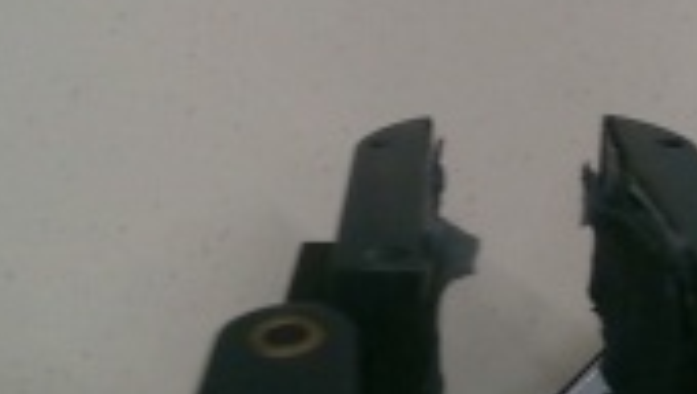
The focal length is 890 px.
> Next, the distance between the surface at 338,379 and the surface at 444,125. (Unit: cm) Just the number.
8.5
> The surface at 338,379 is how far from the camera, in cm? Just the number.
6.6
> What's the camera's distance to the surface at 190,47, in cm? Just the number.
15.5
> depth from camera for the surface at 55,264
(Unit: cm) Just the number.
14.2
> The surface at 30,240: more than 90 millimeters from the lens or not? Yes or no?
yes
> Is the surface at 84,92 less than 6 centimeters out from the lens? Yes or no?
no
